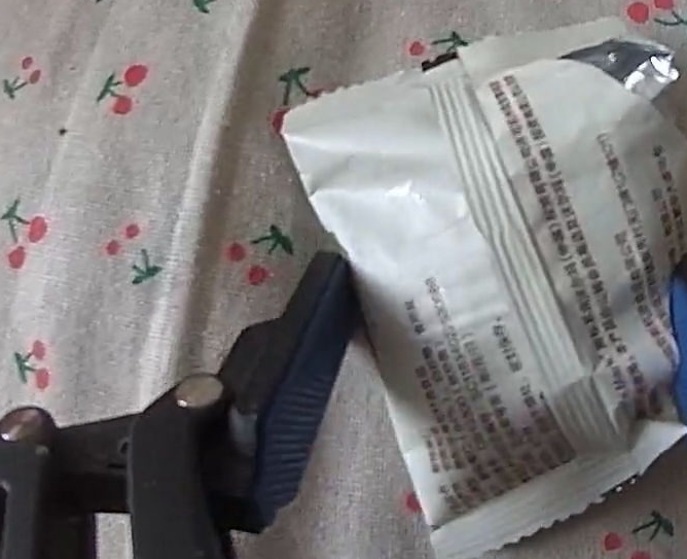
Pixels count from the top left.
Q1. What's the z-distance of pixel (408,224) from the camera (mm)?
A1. About 112 mm

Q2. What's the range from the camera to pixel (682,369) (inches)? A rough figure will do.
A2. About 4 in

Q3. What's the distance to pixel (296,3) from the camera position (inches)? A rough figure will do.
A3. About 6 in

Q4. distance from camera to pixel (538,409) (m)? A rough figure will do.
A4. About 0.11 m

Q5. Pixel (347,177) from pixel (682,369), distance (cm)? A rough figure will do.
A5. About 7 cm

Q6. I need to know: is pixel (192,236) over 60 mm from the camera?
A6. Yes

